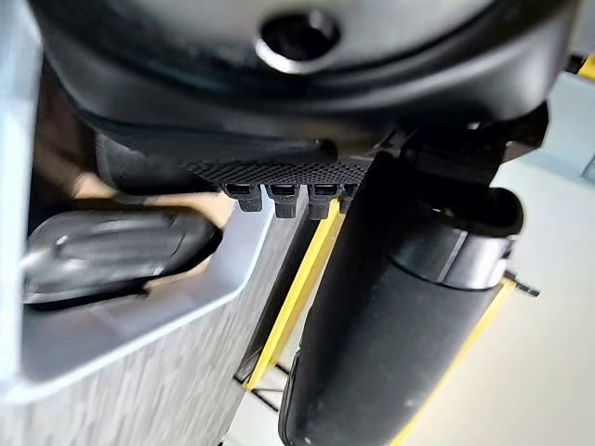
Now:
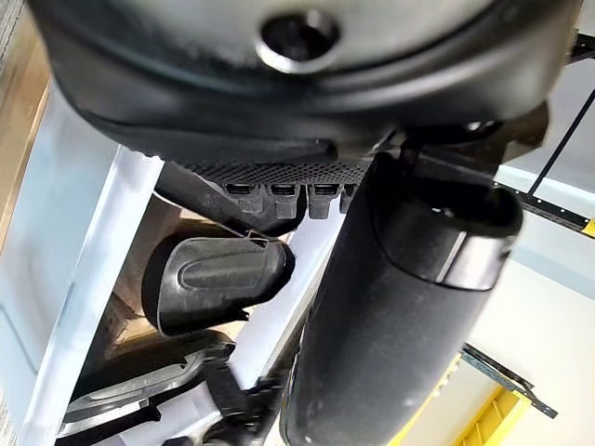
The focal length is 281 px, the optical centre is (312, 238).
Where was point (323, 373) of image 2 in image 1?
on the gripper
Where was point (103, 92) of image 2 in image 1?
on the gripper
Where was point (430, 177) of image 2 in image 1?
on the gripper
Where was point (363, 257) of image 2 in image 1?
on the gripper
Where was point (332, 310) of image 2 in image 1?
on the gripper
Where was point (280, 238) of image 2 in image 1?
hidden
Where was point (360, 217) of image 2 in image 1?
on the gripper
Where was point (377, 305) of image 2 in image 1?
on the gripper
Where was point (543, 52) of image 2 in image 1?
on the gripper
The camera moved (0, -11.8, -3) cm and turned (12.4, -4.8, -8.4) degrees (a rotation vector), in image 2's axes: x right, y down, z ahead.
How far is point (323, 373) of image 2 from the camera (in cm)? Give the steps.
Match in image 1: it moves with the camera, so can't triangulate
Depth by eye ≈ 7.5 cm
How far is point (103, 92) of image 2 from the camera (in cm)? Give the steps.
Match in image 1: it moves with the camera, so can't triangulate
Depth by eye ≈ 4.8 cm
